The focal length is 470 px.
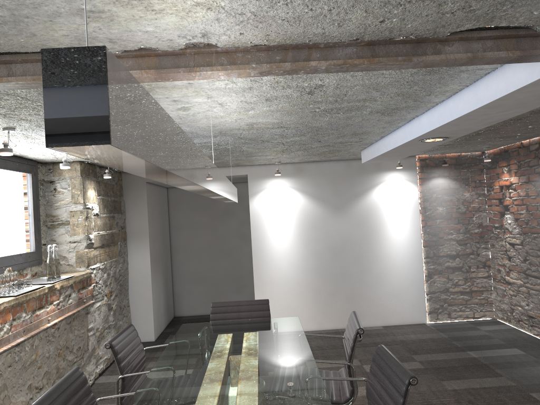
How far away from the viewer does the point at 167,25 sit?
1.48 meters

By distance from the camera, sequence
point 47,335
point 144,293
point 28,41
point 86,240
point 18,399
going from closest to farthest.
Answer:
point 28,41 < point 18,399 < point 47,335 < point 86,240 < point 144,293

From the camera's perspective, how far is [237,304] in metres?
3.77

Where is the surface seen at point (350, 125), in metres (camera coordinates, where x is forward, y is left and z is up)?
(3.49, -0.60, 0.58)

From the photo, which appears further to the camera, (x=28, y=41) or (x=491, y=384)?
(x=491, y=384)

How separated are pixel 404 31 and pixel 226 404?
5.51ft

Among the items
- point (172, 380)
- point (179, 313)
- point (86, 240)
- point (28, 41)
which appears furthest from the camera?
point (179, 313)

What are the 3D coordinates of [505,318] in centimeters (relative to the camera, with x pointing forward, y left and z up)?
(402, -202, -100)

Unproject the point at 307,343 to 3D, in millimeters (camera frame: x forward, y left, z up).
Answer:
(2910, -235, -878)

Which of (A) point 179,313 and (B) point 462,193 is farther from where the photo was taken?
(A) point 179,313

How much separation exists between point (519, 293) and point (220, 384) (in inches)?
106

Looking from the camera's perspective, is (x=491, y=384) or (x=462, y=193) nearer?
(x=491, y=384)

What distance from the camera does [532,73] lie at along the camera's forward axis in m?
1.93

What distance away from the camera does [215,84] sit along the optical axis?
2.18 m

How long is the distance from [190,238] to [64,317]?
3.54m

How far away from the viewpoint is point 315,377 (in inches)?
91.0

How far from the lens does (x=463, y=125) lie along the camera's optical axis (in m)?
2.96

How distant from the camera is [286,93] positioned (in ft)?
7.93

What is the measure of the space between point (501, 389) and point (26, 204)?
171 inches

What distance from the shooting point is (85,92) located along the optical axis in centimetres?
53

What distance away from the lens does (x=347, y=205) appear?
599 centimetres

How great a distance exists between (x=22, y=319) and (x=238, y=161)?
287 cm

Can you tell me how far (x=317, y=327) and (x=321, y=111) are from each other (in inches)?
147
